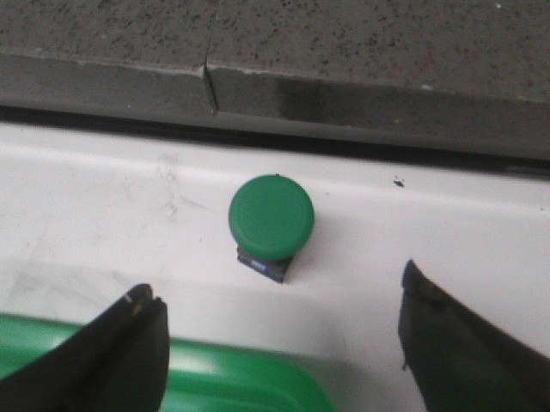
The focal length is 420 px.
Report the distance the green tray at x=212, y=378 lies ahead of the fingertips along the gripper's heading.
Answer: 2.4 inches.
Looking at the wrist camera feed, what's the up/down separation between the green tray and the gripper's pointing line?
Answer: 3.2 inches down.
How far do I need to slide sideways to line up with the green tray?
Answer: 1.2 inches to the left.
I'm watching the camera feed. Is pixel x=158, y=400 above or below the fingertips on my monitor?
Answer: Below.
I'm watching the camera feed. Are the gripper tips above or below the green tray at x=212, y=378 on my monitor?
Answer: Above.
